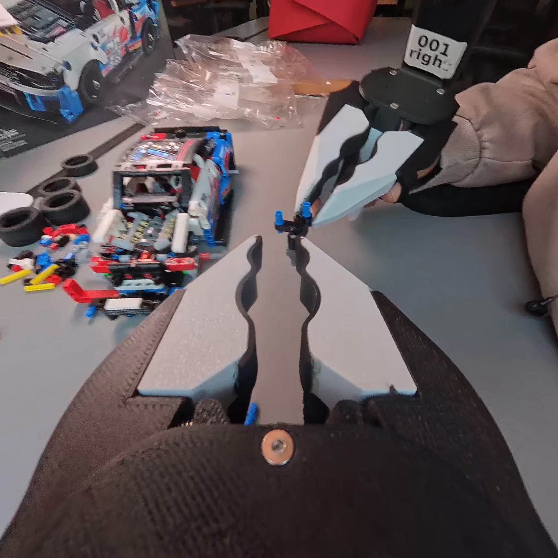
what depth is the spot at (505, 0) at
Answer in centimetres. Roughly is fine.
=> 254
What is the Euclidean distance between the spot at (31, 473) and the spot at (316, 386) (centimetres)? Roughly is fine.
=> 19
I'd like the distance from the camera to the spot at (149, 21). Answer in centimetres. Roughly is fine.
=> 48
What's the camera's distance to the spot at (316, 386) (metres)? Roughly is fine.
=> 0.07
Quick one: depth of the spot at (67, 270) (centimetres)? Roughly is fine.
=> 25
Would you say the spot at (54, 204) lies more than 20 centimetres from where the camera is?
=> yes
